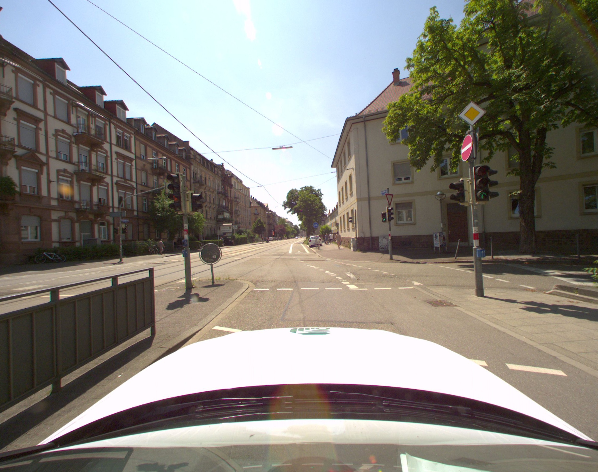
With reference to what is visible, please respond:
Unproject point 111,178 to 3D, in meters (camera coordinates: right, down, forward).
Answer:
(-21.17, -6.46, 28.63)

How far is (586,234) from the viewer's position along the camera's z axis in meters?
12.9

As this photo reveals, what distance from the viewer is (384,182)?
18.5 meters

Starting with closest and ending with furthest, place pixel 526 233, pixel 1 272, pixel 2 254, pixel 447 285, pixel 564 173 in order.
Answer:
pixel 447 285, pixel 526 233, pixel 564 173, pixel 1 272, pixel 2 254

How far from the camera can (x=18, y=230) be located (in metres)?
19.5

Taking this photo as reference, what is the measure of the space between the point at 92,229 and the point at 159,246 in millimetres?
6325

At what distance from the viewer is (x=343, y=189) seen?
84.4 ft

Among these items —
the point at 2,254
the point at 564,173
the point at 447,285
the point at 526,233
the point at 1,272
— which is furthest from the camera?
the point at 2,254

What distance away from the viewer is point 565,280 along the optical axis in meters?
6.58

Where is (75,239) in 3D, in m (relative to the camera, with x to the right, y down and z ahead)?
(-21.20, 0.31, 24.20)

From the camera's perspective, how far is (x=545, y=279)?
6.83 m

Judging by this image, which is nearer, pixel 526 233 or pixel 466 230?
pixel 526 233

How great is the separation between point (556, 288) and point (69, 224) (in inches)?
1301

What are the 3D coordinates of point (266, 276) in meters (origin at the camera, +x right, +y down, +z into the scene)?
(-1.18, 1.49, 9.14)

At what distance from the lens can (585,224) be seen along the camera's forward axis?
12.9 metres

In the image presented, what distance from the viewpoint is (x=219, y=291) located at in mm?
6832

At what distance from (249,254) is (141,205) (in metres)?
21.0

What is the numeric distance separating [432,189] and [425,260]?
6.74 meters

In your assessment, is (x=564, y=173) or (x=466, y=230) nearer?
(x=564, y=173)

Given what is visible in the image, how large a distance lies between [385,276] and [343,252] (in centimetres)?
1110

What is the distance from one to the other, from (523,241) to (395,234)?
7385 millimetres

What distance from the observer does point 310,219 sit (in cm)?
4886

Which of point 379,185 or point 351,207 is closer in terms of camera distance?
point 379,185
